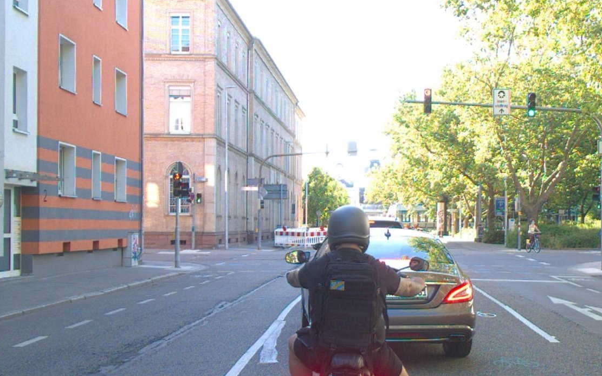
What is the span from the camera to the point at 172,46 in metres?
49.7

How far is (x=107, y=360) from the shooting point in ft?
34.4

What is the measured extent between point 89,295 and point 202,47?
1245 inches

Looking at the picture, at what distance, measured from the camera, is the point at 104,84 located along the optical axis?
91.5 ft

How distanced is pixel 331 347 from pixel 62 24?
69.0 ft

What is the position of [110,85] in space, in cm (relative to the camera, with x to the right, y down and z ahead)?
(-595, -306, 2852)

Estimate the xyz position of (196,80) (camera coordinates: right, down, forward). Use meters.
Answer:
(-5.70, -5.64, 49.29)

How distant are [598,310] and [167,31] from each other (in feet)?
123

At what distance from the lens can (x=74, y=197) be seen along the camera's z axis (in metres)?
25.0

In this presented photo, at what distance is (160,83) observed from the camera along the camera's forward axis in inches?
1945

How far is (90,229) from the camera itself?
2646 centimetres

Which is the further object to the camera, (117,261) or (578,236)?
(578,236)

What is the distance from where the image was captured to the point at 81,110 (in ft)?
84.3

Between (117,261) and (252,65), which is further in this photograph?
(252,65)

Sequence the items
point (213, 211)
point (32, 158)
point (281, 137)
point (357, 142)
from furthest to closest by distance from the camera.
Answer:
1. point (281, 137)
2. point (357, 142)
3. point (213, 211)
4. point (32, 158)

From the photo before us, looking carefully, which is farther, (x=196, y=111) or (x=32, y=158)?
(x=196, y=111)

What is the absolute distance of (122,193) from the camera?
1192 inches

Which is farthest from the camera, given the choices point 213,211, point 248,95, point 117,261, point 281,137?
point 281,137

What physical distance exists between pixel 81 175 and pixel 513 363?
18340mm

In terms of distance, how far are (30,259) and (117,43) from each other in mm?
8998

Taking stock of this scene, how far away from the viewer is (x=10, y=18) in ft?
69.4

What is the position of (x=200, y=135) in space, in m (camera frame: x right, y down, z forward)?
(-5.46, -2.74, 49.08)

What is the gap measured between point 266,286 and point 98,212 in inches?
300
